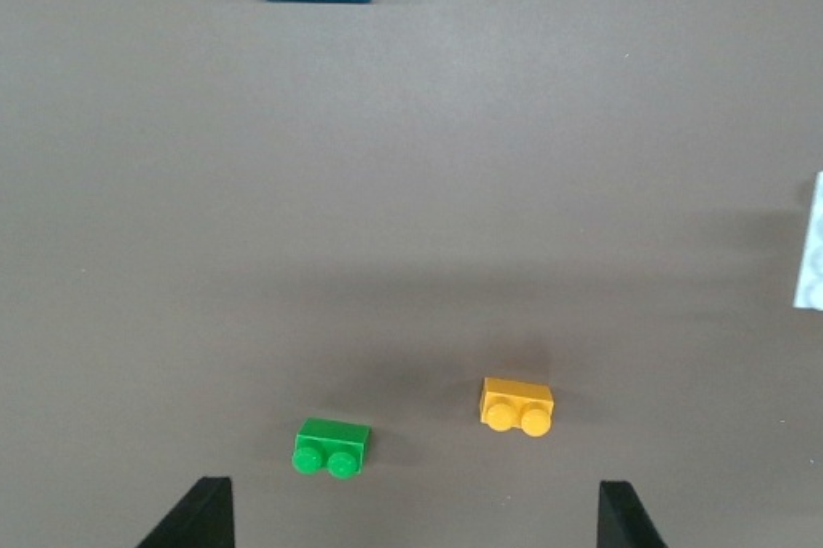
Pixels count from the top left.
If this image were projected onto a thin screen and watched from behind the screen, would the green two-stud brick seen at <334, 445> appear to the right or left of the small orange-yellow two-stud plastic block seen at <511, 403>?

right

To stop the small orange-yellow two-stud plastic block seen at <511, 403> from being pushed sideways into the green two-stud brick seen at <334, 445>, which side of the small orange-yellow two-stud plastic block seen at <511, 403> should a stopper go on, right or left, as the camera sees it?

left

